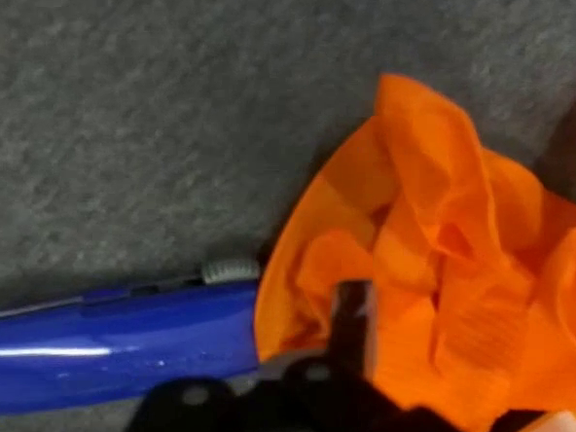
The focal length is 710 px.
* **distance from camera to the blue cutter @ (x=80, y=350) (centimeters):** 16.0
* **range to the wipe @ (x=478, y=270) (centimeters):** 15.4
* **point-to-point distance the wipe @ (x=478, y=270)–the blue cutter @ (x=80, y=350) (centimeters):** 8.7
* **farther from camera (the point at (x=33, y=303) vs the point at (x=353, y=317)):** point at (x=33, y=303)
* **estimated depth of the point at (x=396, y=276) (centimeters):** 15.8
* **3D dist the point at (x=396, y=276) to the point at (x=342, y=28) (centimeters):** 5.5
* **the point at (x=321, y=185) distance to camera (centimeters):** 15.6
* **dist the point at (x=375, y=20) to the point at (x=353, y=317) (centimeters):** 5.9
